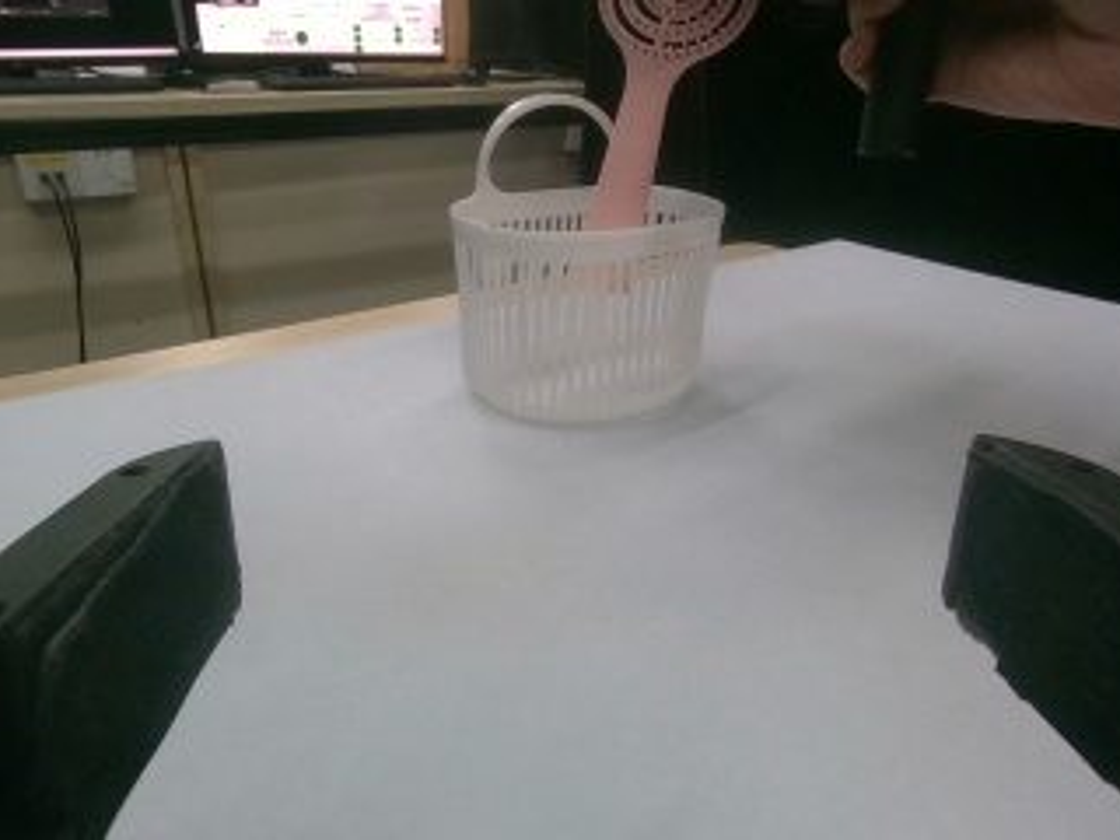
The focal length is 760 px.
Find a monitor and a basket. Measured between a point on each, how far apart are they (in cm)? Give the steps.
Monitor: at (243, 43), depth ~ 162.2 cm
Basket: at (579, 299), depth ~ 32.7 cm
Difference across the image ~ 97.5 cm
Depth difference = 162.2 - 32.7 = 129.5 cm
Straight-line distance = sqrt(difference across the image**2 + depth difference**2) = sqrt(97.5**2 + 129.5**2) = 162.1 cm
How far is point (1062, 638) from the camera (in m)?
0.073
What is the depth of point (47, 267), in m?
1.274
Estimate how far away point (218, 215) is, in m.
1.410
